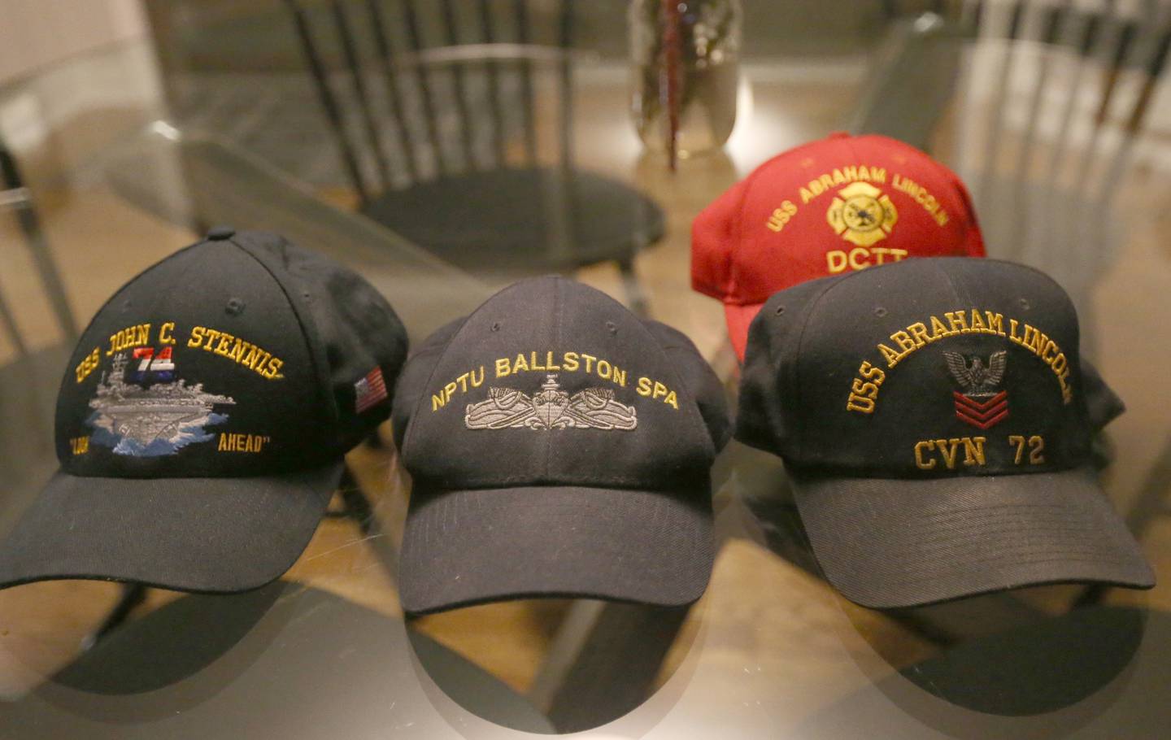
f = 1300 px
Tell which is farther away: the red baseball cap at pixel column 827, row 221 or the cap brim at pixel column 963, row 535.
Answer:
the red baseball cap
Is the aircraft carrier embroidery at pixel column 151, row 415 in excess of 21 inches from the lens? (Y/N)
Answer:
Y
Say the depth of the black baseball cap at pixel column 936, row 430. Give it in inches. Roughly is fine. Say it as you would aloud.
Answer:
twenty-six inches
Need depth of point column 671, row 563 from the camera. Give it in inches. Roughly is fine. Say it as you would aloud.
Answer:
twenty-five inches
Please determine how far apart the red baseball cap at pixel column 827, row 221 and the black baseball cap at pixel column 936, row 430 are. Give it in inches. Roughly is fine. Say it as you would aloud.
Answer:
seven inches
